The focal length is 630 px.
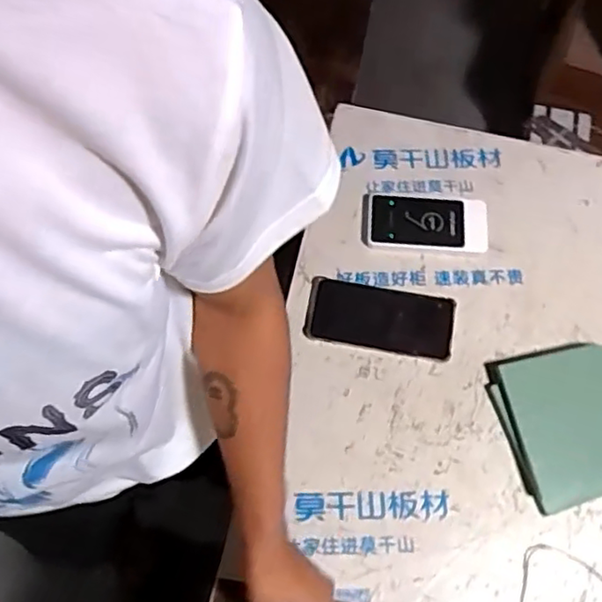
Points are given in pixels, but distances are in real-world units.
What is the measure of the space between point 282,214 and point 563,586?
52.9 cm

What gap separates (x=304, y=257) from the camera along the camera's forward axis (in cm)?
76.1

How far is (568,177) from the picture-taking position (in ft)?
2.62

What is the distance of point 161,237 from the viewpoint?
10.53 inches

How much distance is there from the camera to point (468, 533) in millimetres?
662

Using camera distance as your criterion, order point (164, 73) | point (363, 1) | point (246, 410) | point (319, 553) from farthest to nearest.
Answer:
point (363, 1) > point (319, 553) > point (246, 410) > point (164, 73)

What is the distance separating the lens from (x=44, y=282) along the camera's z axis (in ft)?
0.78

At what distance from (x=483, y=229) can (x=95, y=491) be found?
51.6 cm

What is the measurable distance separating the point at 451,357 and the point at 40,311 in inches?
21.70

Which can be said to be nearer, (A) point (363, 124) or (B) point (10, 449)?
(B) point (10, 449)

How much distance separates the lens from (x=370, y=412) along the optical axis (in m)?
0.70

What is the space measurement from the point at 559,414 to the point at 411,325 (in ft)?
0.61

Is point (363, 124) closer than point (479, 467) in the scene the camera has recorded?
No

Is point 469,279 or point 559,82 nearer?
point 469,279

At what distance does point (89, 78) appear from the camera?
20.6 centimetres

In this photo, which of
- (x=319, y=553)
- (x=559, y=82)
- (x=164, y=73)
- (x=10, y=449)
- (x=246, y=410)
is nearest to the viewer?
(x=164, y=73)

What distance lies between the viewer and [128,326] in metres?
0.29

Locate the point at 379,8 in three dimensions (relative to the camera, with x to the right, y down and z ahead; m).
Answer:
(0.226, -0.839, 1.804)

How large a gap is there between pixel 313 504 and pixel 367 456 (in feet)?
0.26

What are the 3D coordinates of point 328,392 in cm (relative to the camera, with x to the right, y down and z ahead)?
(3.1, 10.4, 70.9)

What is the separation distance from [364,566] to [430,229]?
0.39m

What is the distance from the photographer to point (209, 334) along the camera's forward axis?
19.43 inches

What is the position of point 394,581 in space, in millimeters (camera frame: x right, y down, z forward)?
(96, 288, 647)
